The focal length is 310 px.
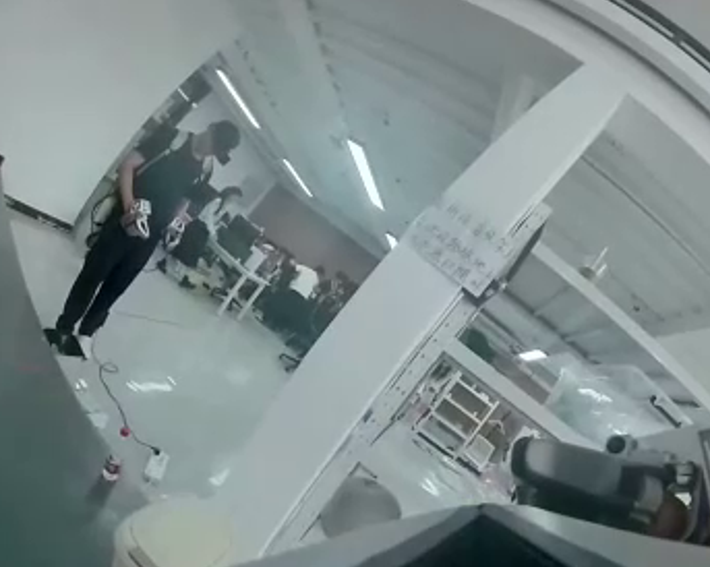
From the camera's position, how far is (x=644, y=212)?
1382mm

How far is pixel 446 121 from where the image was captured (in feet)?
8.071

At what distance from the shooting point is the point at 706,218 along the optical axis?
2.725 feet

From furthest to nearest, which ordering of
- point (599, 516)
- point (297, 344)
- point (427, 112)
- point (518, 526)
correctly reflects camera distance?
point (297, 344) → point (427, 112) → point (599, 516) → point (518, 526)

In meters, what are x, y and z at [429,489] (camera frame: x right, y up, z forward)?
(0.193, -0.625, 0.802)

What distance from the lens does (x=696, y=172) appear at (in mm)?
784

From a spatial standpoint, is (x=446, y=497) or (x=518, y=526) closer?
(x=518, y=526)

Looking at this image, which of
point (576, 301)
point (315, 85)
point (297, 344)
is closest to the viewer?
point (576, 301)

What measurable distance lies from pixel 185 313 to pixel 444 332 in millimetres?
3951

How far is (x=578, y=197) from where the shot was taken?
181.8 centimetres

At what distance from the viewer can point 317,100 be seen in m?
3.939

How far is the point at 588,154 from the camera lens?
151.4 centimetres

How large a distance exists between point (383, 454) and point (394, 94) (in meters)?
2.870

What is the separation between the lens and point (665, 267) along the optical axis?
1.461m

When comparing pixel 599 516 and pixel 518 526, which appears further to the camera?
pixel 599 516

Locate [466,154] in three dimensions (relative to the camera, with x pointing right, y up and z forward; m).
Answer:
(0.885, 1.150, 2.574)

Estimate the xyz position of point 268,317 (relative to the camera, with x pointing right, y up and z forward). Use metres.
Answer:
(-1.448, -0.532, 5.412)

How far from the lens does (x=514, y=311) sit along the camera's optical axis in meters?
1.410

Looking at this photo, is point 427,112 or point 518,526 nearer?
point 518,526

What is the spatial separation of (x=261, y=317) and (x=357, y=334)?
15.904ft

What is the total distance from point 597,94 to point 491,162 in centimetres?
59.5

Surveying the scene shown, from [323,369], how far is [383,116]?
9.801 feet

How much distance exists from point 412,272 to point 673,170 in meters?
1.231
